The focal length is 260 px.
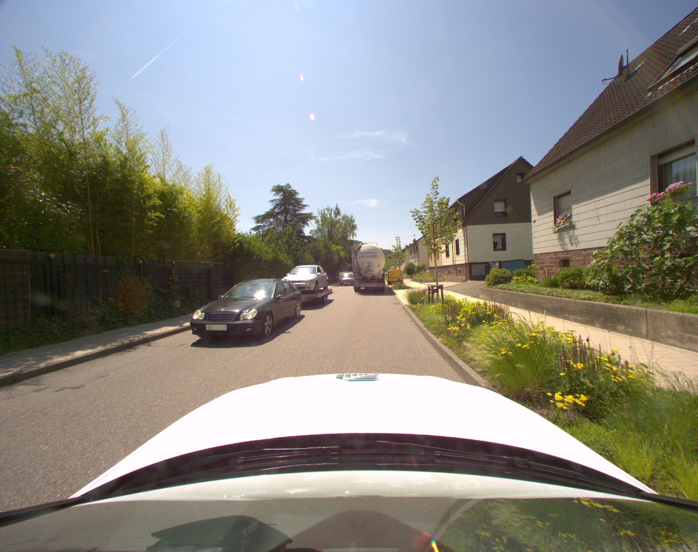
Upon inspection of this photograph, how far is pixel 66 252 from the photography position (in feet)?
20.8

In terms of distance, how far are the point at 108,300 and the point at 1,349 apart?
2283mm

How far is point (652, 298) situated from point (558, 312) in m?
1.89

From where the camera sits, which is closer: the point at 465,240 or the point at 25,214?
the point at 25,214

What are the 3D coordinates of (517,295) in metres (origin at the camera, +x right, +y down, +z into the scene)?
(5.92, 0.76, 9.43)

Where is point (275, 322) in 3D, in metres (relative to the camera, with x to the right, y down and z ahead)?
(-2.09, 1.26, 6.96)

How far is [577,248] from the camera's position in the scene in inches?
398

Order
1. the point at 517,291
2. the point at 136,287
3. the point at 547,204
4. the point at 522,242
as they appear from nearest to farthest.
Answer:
the point at 136,287
the point at 517,291
the point at 547,204
the point at 522,242

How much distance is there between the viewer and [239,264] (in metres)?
13.2

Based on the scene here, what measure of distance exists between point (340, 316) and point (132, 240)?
7.05 meters

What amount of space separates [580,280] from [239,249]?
1417cm

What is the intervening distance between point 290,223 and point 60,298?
109 ft

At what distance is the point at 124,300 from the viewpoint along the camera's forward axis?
7640 millimetres

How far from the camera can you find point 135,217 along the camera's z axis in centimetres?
814

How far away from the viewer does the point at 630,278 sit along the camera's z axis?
6.76 metres

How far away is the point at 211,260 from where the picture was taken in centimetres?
1235

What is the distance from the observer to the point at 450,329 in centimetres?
564

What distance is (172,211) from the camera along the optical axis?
358 inches

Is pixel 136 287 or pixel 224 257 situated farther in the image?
pixel 224 257

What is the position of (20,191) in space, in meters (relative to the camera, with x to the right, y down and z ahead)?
(-7.01, -1.72, 5.50)

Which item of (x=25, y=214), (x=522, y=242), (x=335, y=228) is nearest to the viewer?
(x=25, y=214)

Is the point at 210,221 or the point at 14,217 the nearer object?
the point at 14,217

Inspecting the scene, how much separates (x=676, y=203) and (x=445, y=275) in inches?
994
